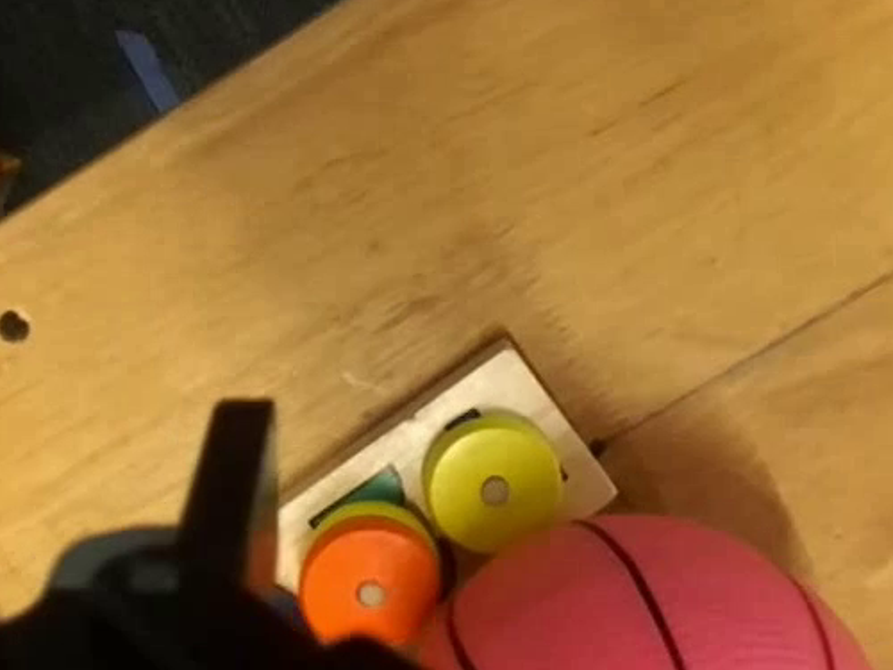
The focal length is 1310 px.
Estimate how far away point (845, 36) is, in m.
0.352
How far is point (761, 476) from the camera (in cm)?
37.6
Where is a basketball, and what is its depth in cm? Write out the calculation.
Location: (629, 628)
Endpoints: (419, 643), (839, 619)
Size in pixels = √((839 - 419)² + (643 - 619)²) = 421 px
True size ≈ 9.8 cm
Depth = focal length × true size / size in pixels = 1310 × 9.8 / 421 = 30.5 cm
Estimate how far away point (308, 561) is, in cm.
34.3
